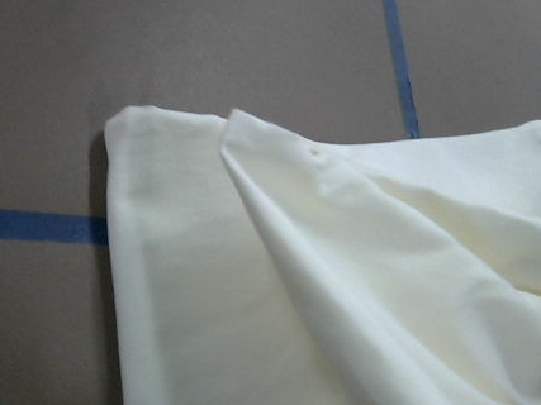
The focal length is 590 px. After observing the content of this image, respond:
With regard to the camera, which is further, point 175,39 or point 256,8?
point 256,8

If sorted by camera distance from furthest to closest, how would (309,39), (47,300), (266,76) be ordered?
(309,39) > (266,76) > (47,300)

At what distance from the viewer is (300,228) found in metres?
0.23

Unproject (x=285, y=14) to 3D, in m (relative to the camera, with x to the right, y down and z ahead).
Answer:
(0.007, -0.089, 0.281)

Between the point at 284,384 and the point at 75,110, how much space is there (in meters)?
0.12

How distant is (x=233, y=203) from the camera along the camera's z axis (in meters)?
0.22

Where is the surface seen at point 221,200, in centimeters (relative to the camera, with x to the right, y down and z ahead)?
(-1.9, -0.1, 22.1)

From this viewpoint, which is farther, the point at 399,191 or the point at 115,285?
the point at 399,191

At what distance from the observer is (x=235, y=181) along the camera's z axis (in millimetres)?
226

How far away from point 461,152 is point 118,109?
0.18 metres

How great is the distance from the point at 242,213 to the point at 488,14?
243 mm

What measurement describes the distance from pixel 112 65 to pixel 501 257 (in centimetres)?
19.4

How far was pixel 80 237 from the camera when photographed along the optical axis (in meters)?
0.19

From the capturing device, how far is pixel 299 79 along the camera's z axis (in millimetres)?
272

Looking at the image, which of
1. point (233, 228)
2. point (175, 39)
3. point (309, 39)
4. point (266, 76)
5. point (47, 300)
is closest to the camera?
point (47, 300)

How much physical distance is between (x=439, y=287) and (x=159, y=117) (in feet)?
0.44

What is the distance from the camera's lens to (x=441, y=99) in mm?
324

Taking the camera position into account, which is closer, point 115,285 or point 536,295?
point 115,285

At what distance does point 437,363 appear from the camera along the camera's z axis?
242mm

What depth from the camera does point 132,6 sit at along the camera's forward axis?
0.771 feet

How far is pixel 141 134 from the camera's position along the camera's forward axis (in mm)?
215

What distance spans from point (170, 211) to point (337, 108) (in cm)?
10.7

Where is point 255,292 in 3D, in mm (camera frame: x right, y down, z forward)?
(-6, 33, 216)
